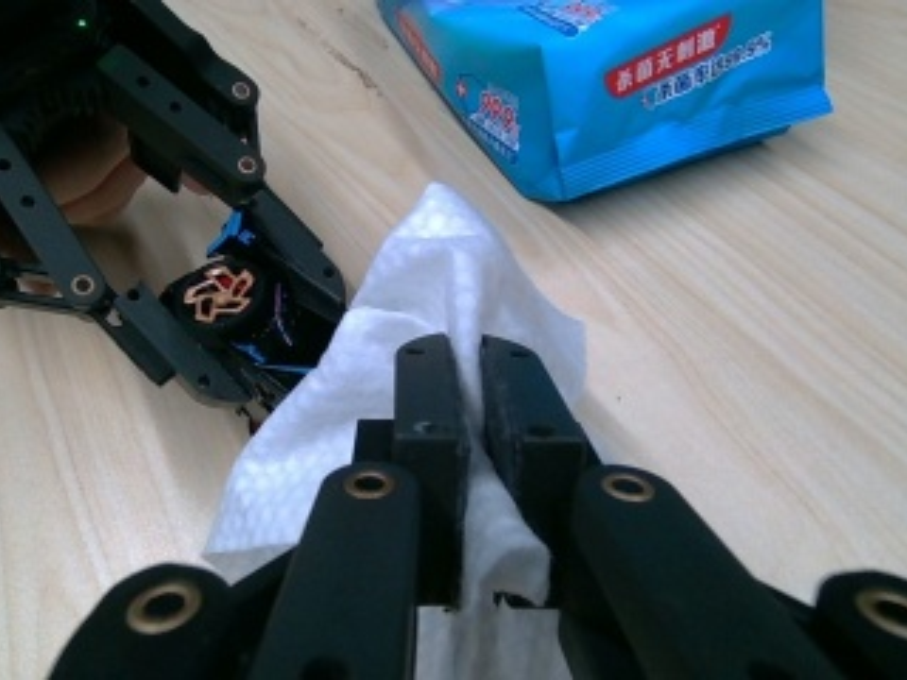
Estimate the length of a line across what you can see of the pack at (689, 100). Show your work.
Real size ≈ 14.4 cm
Edge pixels: (446, 100), (829, 100)
Size in pixels = 829 − 446 = 383 px
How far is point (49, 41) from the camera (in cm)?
15.2
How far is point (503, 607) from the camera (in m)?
0.075
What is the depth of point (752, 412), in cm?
18.3
